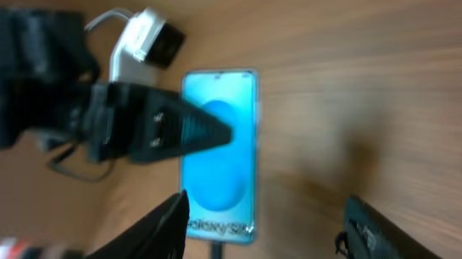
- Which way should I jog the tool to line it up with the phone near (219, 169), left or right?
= left
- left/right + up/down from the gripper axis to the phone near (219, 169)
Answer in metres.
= left: 0.039, down: 0.071
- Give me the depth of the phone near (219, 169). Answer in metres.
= 0.227
